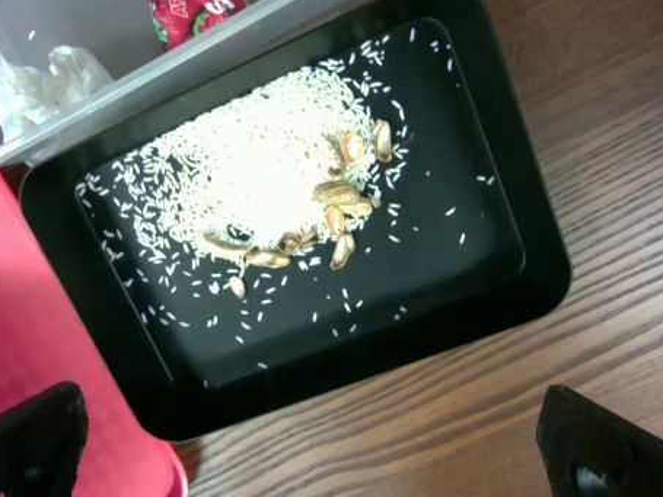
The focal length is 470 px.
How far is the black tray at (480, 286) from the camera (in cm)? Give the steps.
True size ~ 27.2 cm
Edge pixels: (88, 328), (524, 127)
Apparent size = sqrt((524 - 88)**2 + (328 - 127)**2) = 480 px
Distance from the camera = focal length * true size / apparent size = 470 * 27.2 / 480 = 26.6 cm
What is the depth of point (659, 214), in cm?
27.9
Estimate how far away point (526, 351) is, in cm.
30.4
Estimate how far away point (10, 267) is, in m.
0.316
